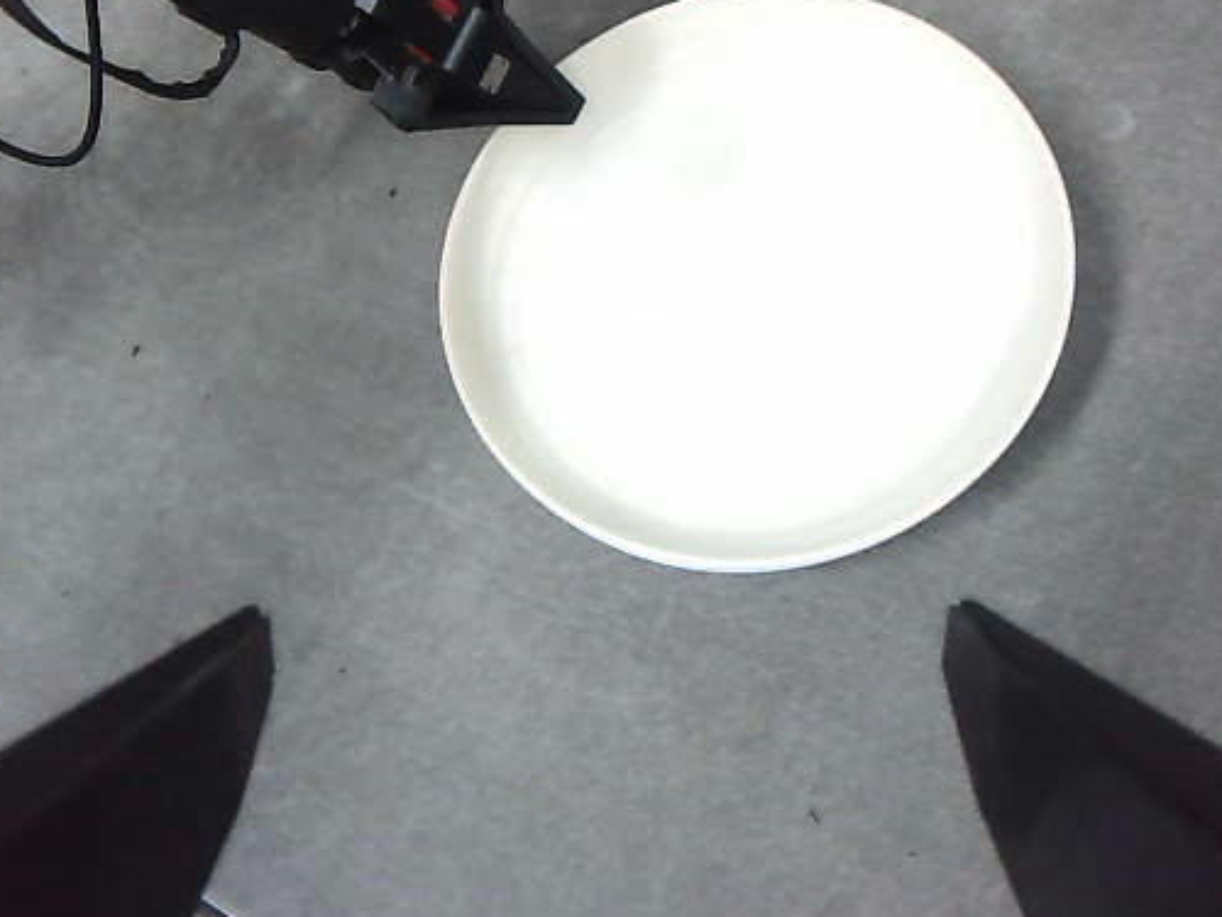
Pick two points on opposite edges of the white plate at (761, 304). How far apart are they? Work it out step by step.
Actual span ~ 21.2 cm
Opposite edges: (550, 504), (975, 54)
Span in the image = sqrt((975 - 550)**2 + (504 - 54)**2) = 619 px
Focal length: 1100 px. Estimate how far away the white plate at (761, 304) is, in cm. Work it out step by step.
Distance from the camera = focal length * actual span / span in the image = 1100 * 21.2 / 619 = 37.7 cm
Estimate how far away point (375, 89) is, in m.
0.362
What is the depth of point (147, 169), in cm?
48.3
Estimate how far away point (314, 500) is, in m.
0.403
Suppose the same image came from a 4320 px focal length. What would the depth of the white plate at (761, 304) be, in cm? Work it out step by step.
Distance from the camera = focal length * actual span / span in the image = 4320 * 21.2 / 619 = 148.0 cm
